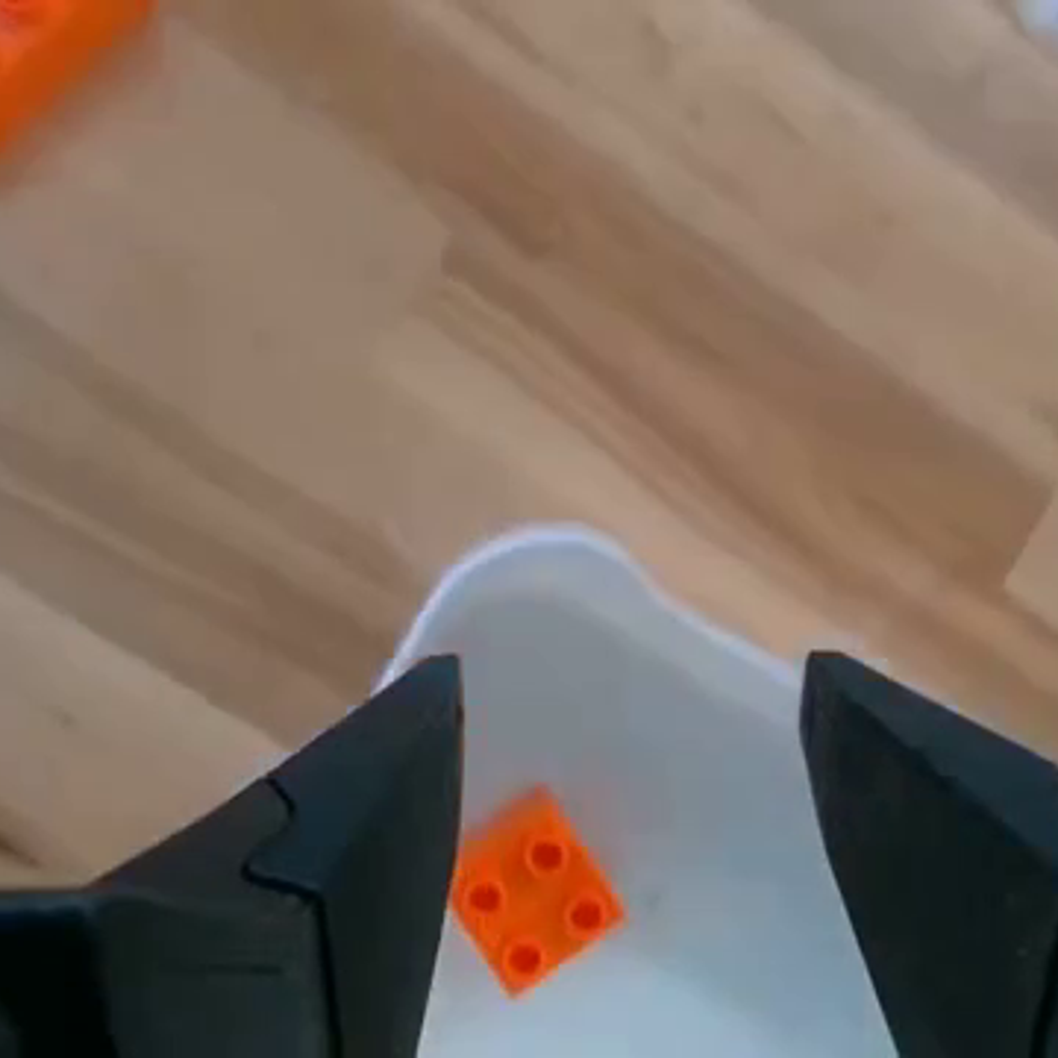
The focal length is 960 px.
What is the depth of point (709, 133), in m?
0.247
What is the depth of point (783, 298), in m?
0.249
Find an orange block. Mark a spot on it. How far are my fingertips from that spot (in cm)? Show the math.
Where the fingertips would meet: at (644, 697), depth ≈ 10.9 cm
Orange block: at (536, 886), depth ≈ 20.8 cm
Forward = object depth - fingertip depth = 20.8 - 10.9 = 9.9 cm
Right of the fingertips ≈ -1.4 cm
Down from the fingertips ≈ 5.8 cm
Total distance = √(forward² + right² + down²) = √(9.9² + (-1.4)² + 5.8²) = 11.6 cm
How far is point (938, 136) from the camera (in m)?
0.257
